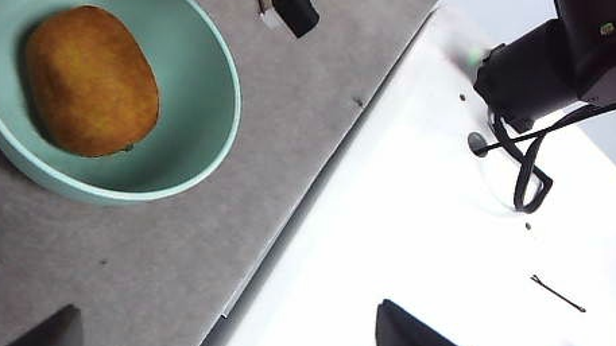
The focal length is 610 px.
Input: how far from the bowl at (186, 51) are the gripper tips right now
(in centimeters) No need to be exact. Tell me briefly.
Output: About 21 cm from the bowl.
